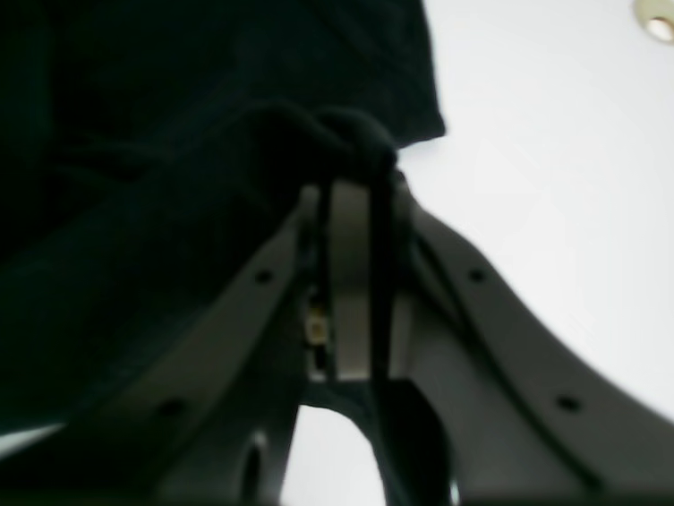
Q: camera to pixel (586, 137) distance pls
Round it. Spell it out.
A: Fifteen inches
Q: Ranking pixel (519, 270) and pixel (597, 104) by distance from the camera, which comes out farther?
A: Pixel (597, 104)
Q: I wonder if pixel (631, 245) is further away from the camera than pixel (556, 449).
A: Yep
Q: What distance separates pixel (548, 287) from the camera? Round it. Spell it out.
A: Thirteen inches
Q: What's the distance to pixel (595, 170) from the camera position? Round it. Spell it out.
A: Fourteen inches
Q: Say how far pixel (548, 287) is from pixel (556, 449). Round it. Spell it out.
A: Twelve inches
